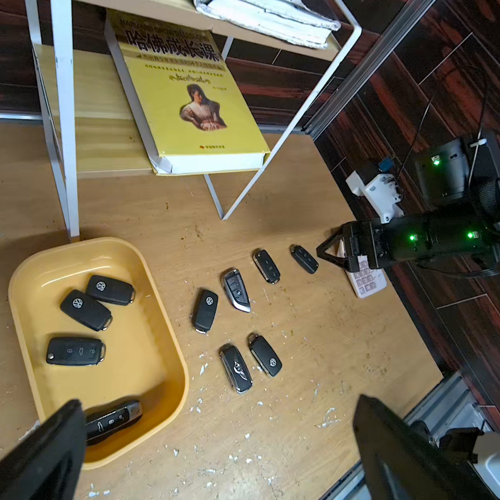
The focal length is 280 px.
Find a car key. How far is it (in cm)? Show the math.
Position in the image: (80, 306)
Endpoints: (65, 297), (109, 323)
Apparent size = √((109 - 65)² + (323 - 297)²) = 51 px
Actual size ≈ 7.0 cm
Depth = focal length · actual size / apparent size = 280 · 7.0 / 51 = 38.4 cm
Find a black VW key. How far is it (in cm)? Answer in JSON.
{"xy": [71, 351], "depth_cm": 36.7}
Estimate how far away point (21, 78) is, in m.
0.465
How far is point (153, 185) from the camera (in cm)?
55.3
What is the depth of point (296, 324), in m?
0.560
